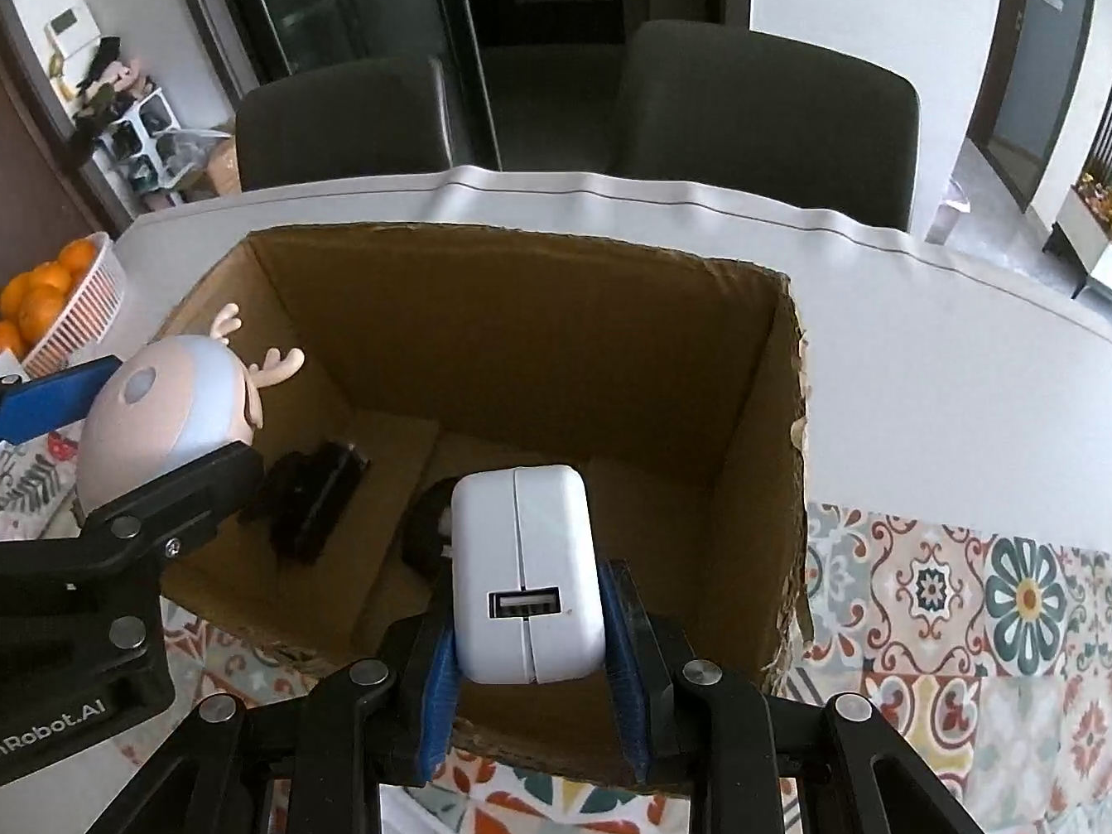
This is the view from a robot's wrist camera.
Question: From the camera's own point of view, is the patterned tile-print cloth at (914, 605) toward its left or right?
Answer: right

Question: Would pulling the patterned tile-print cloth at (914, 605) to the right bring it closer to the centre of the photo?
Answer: no

